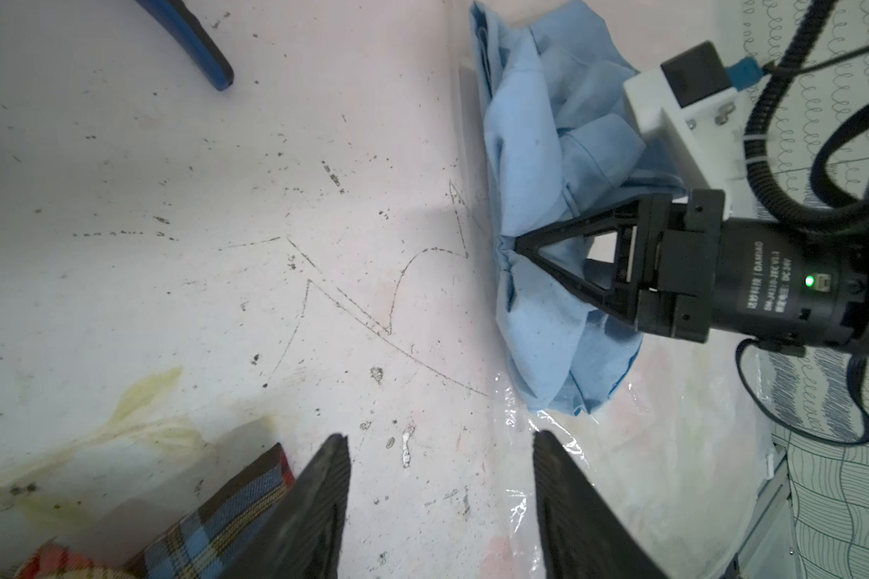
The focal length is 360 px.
1. Estimate the camera's range to the blue shirt at (534, 124).
A) 8 inches
B) 5 inches
A)
2. lateral offset of the blue shirt at (534, 124) from the gripper fingers?
A) left 2 inches
B) right 2 inches
B)
3. Tell me whether the blue shirt at (534, 124) is above or below the gripper axis in the wrist view, and how far.
A) down 2 inches
B) up 2 inches
B)
